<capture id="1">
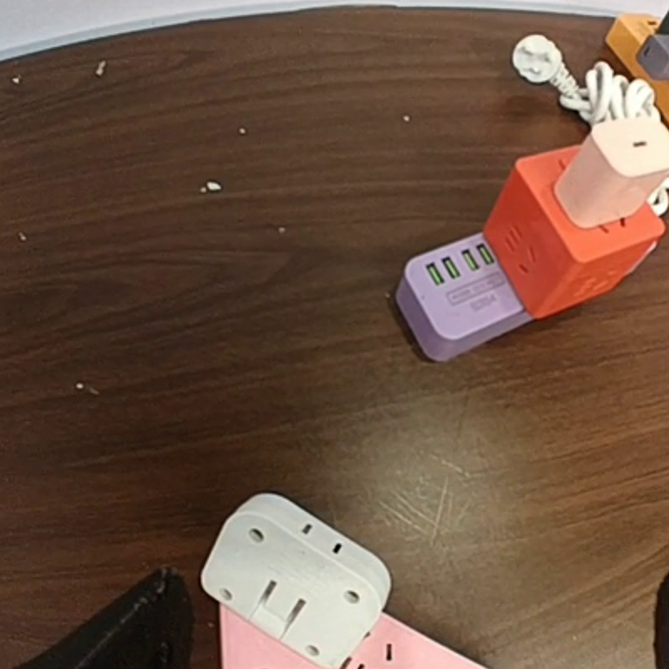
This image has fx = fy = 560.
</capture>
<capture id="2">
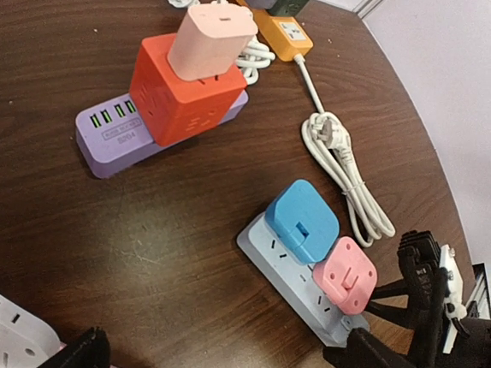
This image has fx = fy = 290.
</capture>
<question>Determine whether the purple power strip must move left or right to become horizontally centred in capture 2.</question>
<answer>right</answer>
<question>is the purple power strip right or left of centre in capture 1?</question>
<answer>right</answer>
